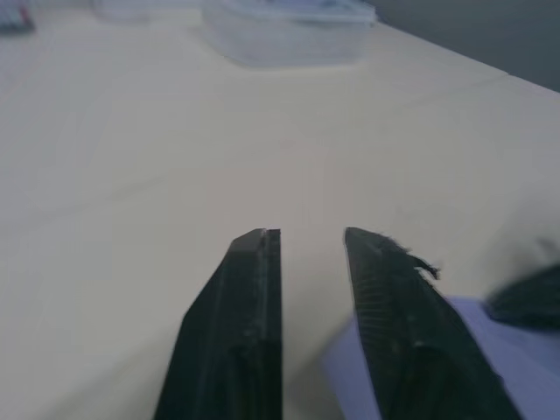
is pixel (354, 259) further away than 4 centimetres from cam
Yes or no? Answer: Yes
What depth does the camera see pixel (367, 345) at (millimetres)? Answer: 78
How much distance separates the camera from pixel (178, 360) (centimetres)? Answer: 5.9
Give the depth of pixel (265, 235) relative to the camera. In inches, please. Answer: 3.3
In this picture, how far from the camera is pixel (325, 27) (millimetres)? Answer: 396
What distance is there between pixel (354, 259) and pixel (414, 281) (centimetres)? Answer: 2.2
